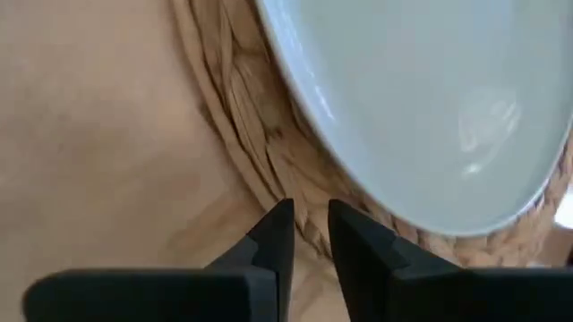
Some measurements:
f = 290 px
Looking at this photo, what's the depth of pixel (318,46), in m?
0.120 meters
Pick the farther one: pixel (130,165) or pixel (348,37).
pixel (348,37)
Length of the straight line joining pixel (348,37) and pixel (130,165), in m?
0.104 meters
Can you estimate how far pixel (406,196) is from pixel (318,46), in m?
0.086 meters
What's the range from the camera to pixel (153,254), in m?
0.104 meters
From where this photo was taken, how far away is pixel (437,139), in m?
0.164 meters
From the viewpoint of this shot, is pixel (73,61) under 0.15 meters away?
yes
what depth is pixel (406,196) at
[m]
0.148 meters
